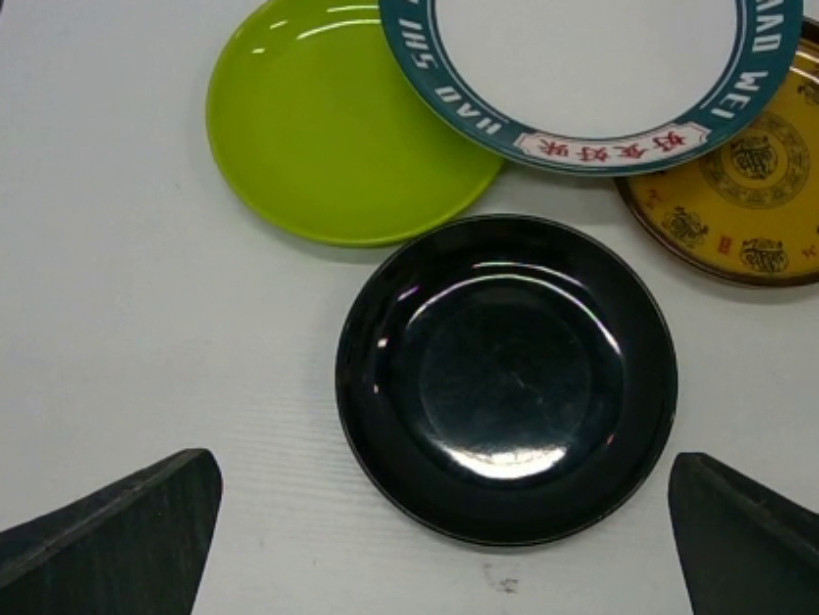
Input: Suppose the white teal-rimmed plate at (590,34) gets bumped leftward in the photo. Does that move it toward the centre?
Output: yes
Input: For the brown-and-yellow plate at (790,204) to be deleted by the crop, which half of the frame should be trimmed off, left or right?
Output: right
